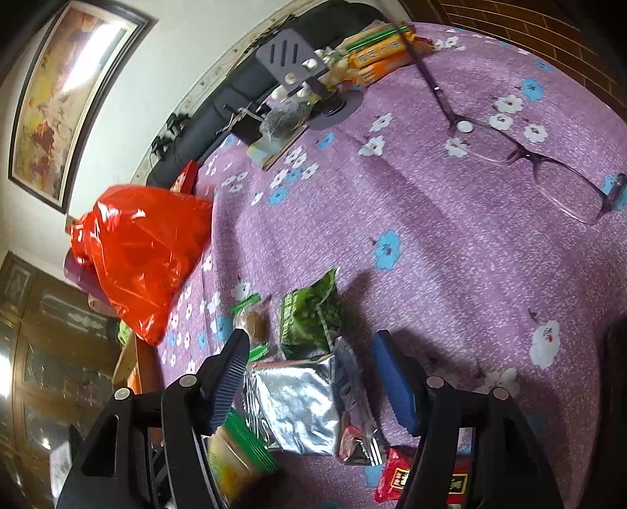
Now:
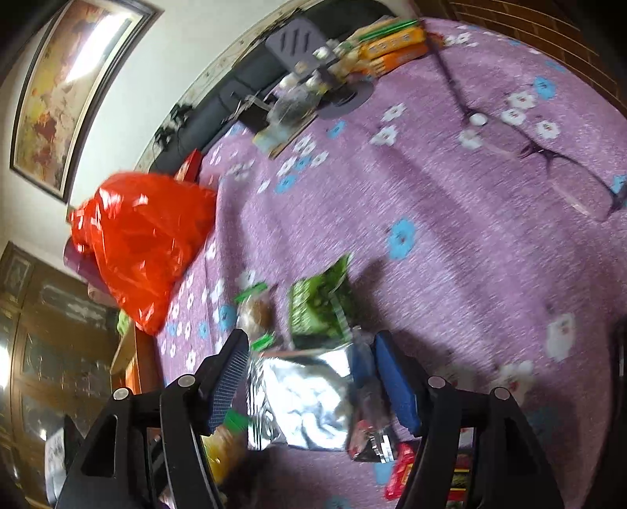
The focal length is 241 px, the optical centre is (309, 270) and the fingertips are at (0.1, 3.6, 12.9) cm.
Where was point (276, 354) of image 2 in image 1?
[267, 365]
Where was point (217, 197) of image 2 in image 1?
[212, 209]
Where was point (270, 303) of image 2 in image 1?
[264, 314]
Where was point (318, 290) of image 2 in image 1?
[306, 302]
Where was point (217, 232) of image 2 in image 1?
[213, 245]
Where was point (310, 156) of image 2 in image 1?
[301, 168]
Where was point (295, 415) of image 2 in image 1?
[287, 422]
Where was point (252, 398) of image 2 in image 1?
[248, 406]
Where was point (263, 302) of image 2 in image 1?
[257, 313]
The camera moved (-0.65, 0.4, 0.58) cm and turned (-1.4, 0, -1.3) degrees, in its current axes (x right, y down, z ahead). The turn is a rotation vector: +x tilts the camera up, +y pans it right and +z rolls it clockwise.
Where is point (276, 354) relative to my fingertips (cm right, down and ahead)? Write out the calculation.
In image 1: (267, 365)
Lens distortion: small
Corrected for the turn = (267, 365) rotated by (1.4, 0, 1.3) degrees = (265, 357)
Disparity in x = 265 − 276 = -11 px
Pixels from centre = 265 − 309 = -44 px
Depth = (focal length × move right − pixels from centre × move ahead) ÷ disparity = (241 × (-0.65) − (-44) × 0.58) ÷ (-11) = (-156.65 − (-25.52)) ÷ (-11) = -131.13 ÷ (-11) = 11.9 cm
Right of the camera ≈ -1.8 cm
Down from the camera ≈ 4.4 cm
From the fingertips = (right, down, depth) − fingertips = (-1.8, 4.4, 11.9) − (0.1, 3.6, 12.9) = (-1.9, 0.8, -1.0) cm
Would the fingertips close on that exact spot? yes
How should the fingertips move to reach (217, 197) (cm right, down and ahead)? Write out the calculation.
In image 1: (212, 209)
Lens distortion: small
Corrected for the turn = (212, 209) rotated by (1.4, 0, 1.3) degrees = (213, 200)
Disparity in x = 213 − 217 = -4 px, too small to triangulate
Estimated depth ≈ 30.1 cm
Right of the camera ≈ -12.6 cm
Down from the camera ≈ -9.9 cm
From the fingertips = (right, down, depth) − fingertips = (-12.6, -9.9, 30.1) − (0.1, 3.6, 12.9) = (-12.7, -13.5, 17.2) cm
Would the fingertips close on that exact spot? no
